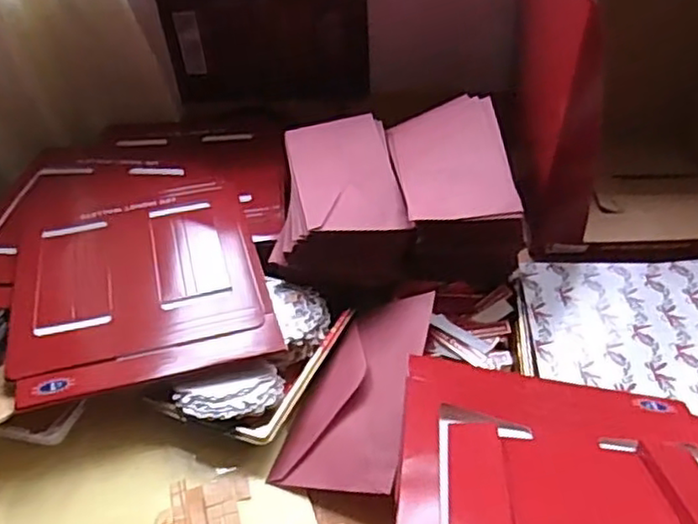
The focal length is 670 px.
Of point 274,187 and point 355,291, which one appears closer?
point 355,291

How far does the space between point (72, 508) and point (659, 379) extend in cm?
42.1

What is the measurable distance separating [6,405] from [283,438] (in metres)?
0.200

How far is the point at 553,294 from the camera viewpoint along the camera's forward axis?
0.567 m

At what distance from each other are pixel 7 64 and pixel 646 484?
74.5 cm

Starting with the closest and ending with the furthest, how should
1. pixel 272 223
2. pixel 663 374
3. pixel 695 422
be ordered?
pixel 695 422
pixel 663 374
pixel 272 223

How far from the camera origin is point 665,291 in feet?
1.851

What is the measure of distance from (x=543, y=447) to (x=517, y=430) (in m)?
0.018

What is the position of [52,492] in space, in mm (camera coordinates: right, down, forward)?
(-204, 159, 464)

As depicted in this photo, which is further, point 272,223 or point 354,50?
point 354,50

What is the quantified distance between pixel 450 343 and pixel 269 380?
0.485ft

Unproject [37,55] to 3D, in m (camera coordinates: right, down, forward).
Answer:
(-0.351, -0.232, 0.757)

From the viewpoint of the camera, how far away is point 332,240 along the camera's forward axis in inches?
22.05

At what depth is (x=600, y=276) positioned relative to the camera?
58.6 cm

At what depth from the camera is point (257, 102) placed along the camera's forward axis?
839mm

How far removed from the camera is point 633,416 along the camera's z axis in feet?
1.429

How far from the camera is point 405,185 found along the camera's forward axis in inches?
23.89

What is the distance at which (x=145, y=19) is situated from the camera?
0.742 metres

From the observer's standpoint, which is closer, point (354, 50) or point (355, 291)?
point (355, 291)

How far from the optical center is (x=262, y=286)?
575 mm

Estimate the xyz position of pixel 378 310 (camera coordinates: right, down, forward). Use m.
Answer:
(0.025, 0.041, 0.570)

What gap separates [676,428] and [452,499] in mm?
178

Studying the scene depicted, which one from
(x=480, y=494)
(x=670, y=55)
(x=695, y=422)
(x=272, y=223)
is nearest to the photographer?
(x=480, y=494)
